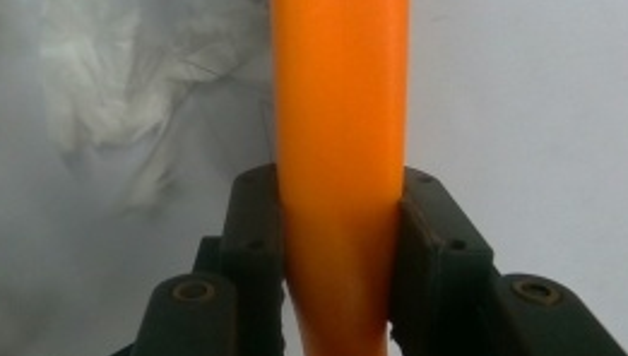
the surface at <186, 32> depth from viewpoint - 13.8 centimetres
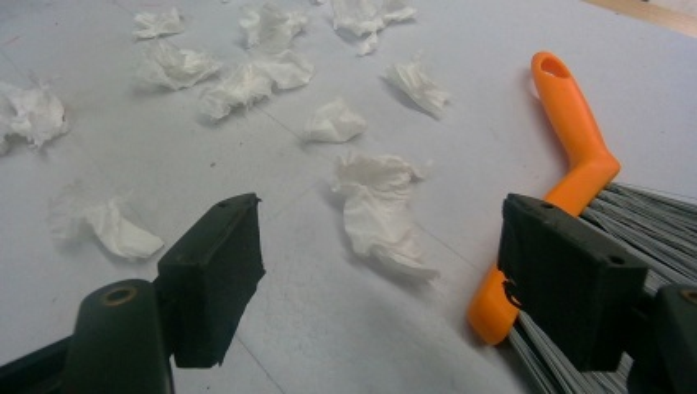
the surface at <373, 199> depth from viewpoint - 17.2 centimetres
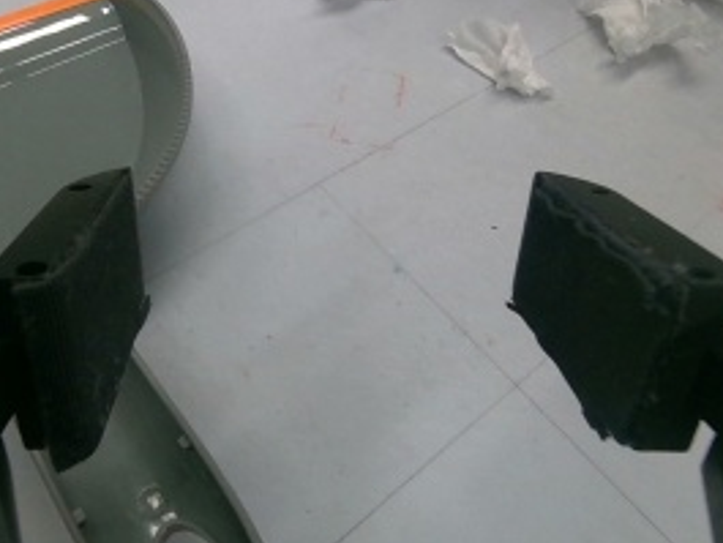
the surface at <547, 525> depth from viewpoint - 16.2 centimetres
